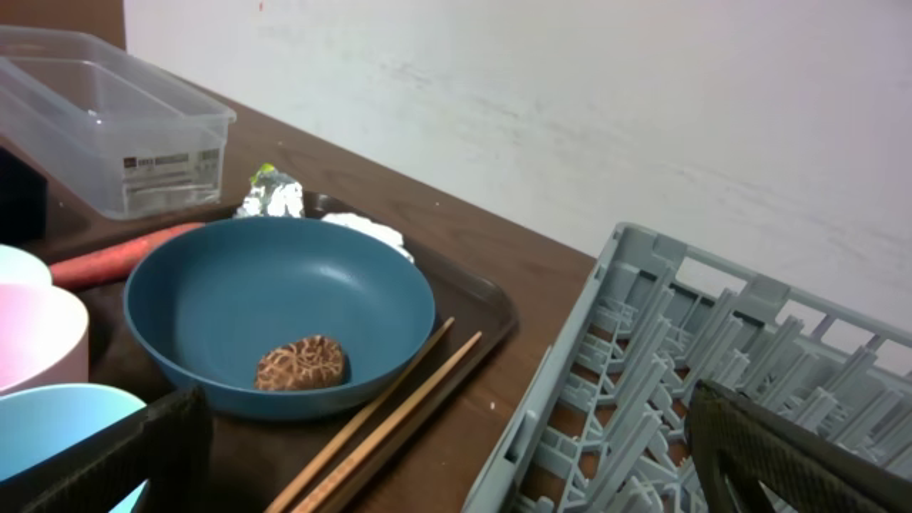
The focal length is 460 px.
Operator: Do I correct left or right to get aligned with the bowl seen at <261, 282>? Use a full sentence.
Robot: To line up with the bowl seen at <261, 282>, the gripper must shift left.
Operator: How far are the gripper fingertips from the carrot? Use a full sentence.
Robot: The gap between the jaw tips and the carrot is about 35.8 cm.
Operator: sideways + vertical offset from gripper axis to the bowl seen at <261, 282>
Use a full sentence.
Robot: The alignment correction needed for the bowl seen at <261, 282> in the gripper frame is 16.0 cm to the left and 11.0 cm down.
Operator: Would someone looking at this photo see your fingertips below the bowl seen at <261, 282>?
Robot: Yes.
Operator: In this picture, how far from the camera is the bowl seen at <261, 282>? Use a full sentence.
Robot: In camera coordinates, the bowl seen at <261, 282> has a depth of 38.4 cm.
